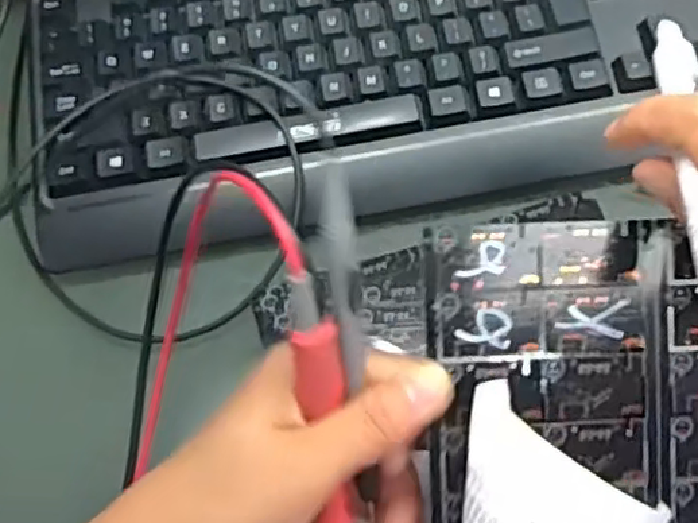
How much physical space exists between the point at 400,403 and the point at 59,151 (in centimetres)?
23.5

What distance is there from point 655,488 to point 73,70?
338 millimetres

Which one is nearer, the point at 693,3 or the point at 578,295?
the point at 578,295

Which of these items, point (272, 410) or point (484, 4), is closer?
point (272, 410)

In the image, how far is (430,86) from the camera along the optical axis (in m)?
0.424

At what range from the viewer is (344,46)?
17.16 inches

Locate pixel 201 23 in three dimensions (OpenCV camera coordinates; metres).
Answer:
(-0.076, -0.123, 0.448)

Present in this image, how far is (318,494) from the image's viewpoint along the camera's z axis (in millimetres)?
282

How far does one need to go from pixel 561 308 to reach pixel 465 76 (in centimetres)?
16.7

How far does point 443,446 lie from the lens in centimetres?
30.5

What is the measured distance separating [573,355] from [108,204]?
0.794 ft

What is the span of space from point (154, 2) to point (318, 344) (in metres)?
0.259

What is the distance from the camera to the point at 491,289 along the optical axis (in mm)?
301

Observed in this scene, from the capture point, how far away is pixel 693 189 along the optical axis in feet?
0.885

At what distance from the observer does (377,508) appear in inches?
12.32

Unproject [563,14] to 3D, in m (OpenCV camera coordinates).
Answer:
(0.111, -0.127, 0.432)

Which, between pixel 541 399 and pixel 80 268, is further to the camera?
pixel 80 268

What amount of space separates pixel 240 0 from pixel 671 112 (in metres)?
0.257

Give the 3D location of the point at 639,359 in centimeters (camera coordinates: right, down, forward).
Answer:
(10.5, 3.5, 30.4)

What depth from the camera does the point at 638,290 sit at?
0.301m

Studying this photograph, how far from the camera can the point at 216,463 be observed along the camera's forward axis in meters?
0.284
